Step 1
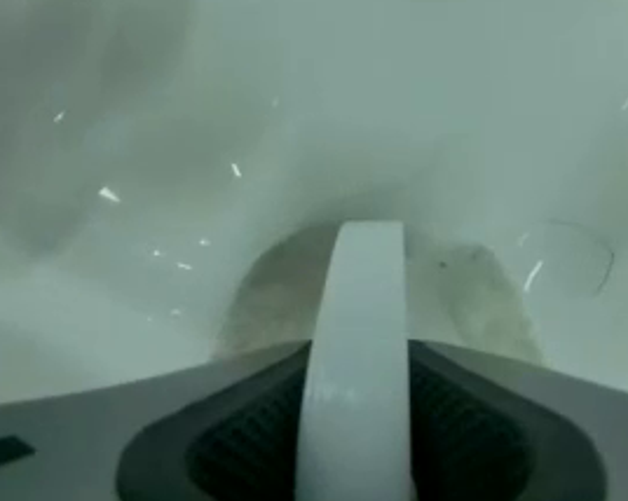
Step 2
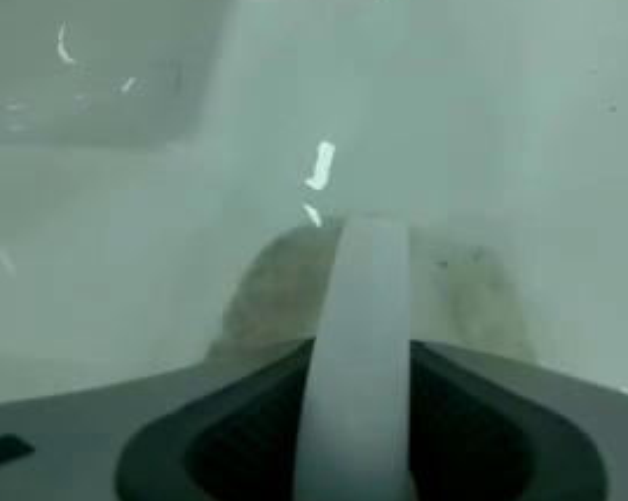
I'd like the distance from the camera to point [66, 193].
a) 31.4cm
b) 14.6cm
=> a)
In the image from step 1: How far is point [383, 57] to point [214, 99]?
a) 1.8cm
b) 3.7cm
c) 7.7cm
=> c)
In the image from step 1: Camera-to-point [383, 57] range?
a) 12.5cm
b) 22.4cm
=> a)
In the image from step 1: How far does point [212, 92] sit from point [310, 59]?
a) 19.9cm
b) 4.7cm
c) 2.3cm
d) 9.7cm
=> b)
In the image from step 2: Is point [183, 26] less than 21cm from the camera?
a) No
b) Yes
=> a)
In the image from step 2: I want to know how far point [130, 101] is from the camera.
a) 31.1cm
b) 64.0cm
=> a)
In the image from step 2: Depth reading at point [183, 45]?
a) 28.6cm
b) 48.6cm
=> a)
